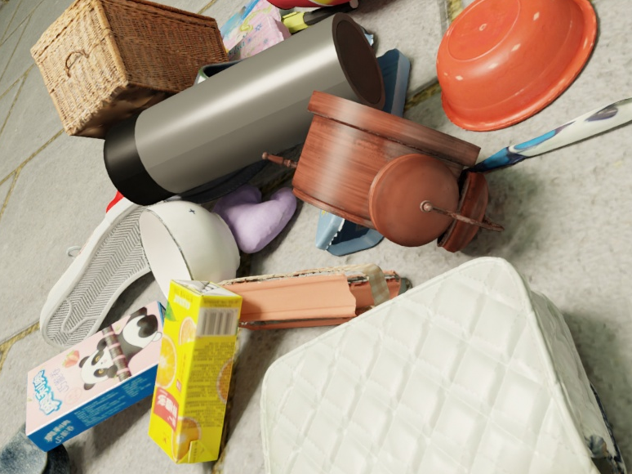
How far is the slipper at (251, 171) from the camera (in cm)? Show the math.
Edges: (364, 28), (203, 203)
Real span across the view ~ 23.3 cm
Span in pixels = sqrt((364 - 203)**2 + (203 - 28)**2) = 238 px
Focal length ~ 750 px
Distance from the camera = focal length * real span / span in pixels = 750 * 23.3 / 238 = 73.4 cm
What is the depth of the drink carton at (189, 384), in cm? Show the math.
Edges: (208, 283), (181, 464)
Real span across the view ~ 14.7 cm
Span in pixels = sqrt((208 - 181)**2 + (464 - 283)**2) = 183 px
Distance from the camera = focal length * real span / span in pixels = 750 * 14.7 / 183 = 60.2 cm
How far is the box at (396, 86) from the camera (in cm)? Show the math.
Edges: (380, 55), (346, 255)
Real span across the view ~ 17.3 cm
Span in pixels = sqrt((380 - 346)**2 + (255 - 55)**2) = 203 px
Distance from the camera = focal length * real span / span in pixels = 750 * 17.3 / 203 = 63.9 cm
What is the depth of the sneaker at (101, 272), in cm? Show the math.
Edges: (146, 207), (44, 338)
Real span across the view ~ 18.6 cm
Span in pixels = sqrt((146 - 44)**2 + (338 - 207)**2) = 166 px
Distance from the camera = focal length * real span / span in pixels = 750 * 18.6 / 166 = 84.0 cm
